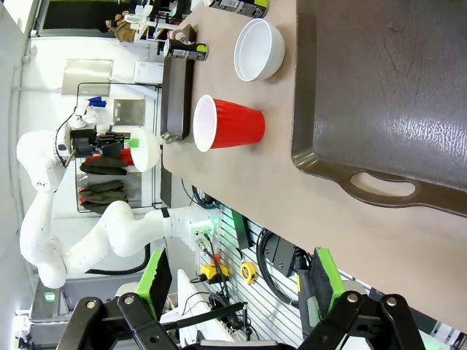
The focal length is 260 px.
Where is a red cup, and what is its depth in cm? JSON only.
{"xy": [224, 124], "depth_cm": 41.3}
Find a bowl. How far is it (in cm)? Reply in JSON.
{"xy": [260, 47], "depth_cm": 45.4}
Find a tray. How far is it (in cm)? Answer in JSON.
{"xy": [331, 163], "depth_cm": 33.7}
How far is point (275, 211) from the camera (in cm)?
45.7
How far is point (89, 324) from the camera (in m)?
0.078
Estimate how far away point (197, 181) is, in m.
0.766
